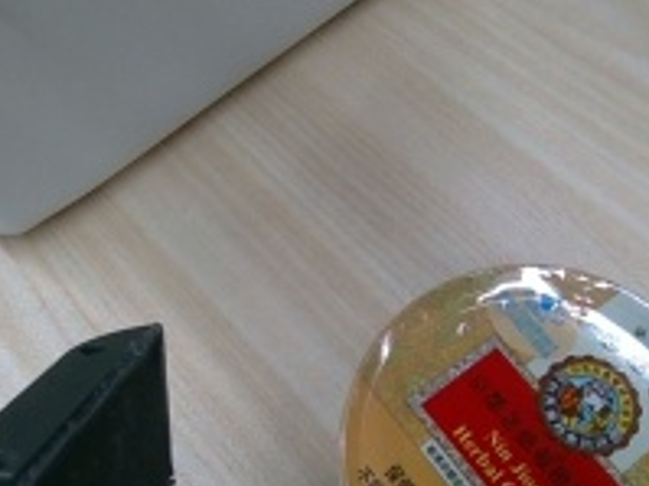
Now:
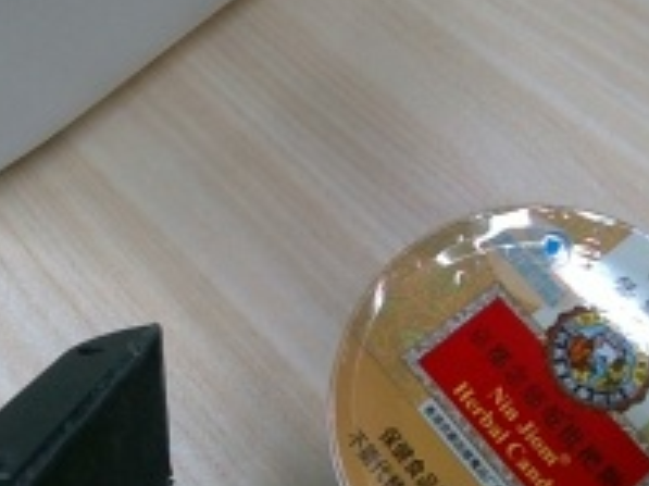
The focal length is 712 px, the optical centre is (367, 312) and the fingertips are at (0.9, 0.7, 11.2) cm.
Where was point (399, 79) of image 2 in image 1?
[411, 144]
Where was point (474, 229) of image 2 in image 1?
[476, 285]
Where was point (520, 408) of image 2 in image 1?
[513, 450]
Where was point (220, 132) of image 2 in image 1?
[246, 188]
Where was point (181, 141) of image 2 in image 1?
[210, 196]
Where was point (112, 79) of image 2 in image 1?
[150, 138]
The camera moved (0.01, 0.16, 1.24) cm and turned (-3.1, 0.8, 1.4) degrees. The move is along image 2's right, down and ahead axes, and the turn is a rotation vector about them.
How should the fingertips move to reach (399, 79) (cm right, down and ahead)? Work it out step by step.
In image 1: (411, 144)
Lens distortion: small
Corrected for the turn = (411, 144) rotated by (3.1, -0.8, -1.4) degrees = (397, 102)
Shift in y = 102 - 79 = 23 px
Pixels from centre = 102 - 312 = -210 px
Depth = (focal length × move down - pixels from centre × move ahead) / shift = (712 × 0.16 - (-210) × 1.24) / 23 = (113.92 - (-260.4)) / 23 = 374.32 / 23 = 16.3 cm
Right of the camera = (x - centre x) × depth / focal length = (399 - 367) × 16.3 / 712 = 0.7 cm
Down from the camera = (y - centre y) × depth / focal length = (79 - 312) × 16.3 / 712 = -5.3 cm
From the fingertips = (right, down, depth) - fingertips = (0.7, -5.3, 16.3) - (0.9, 0.7, 11.2) = (-0.2, -6.0, 5.1) cm
Would the fingertips close on that exact spot? no
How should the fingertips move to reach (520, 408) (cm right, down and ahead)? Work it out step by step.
In image 1: (513, 450)
Lens distortion: small
Corrected for the turn = (513, 450) rotated by (3.1, -0.8, -1.4) degrees = (504, 407)
Shift in x = 504 - 520 = -16 px
Pixels from centre = 504 - 367 = 137 px
Depth = (focal length × move right - pixels from centre × move ahead) / shift = (712 × 0.01 - 137 × 1.24) / (-16) = (7.12 - 169.88) / (-16) = -162.76 / (-16) = 10.2 cm
Right of the camera = (x - centre x) × depth / focal length = (520 - 367) × 10.2 / 712 = 2.2 cm
Down from the camera = (y - centre y) × depth / focal length = (408 - 312) × 10.2 / 712 = 1.4 cm
From the fingertips = (right, down, depth) - fingertips = (2.2, 1.4, 10.2) - (0.9, 0.7, 11.2) = (1.3, 0.7, -1.0) cm
Would the fingertips close on that exact spot? yes
